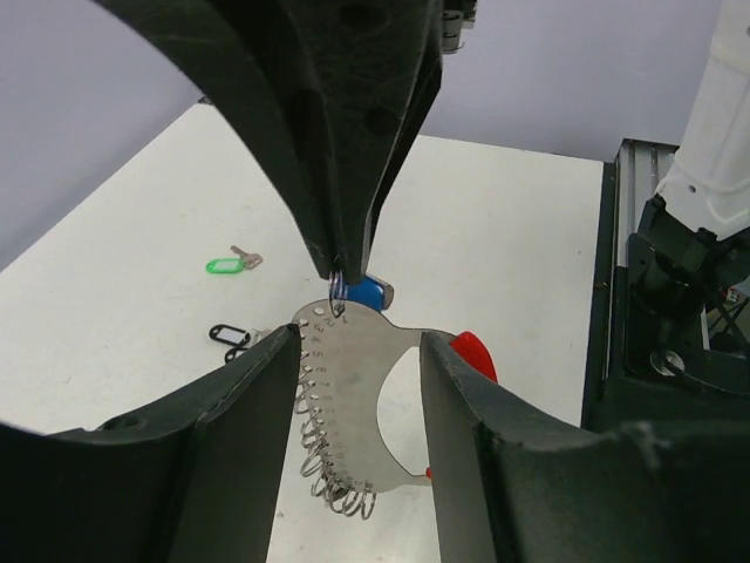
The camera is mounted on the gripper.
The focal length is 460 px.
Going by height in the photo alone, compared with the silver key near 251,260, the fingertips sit lower.
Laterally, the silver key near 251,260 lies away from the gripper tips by 149 mm to the left.
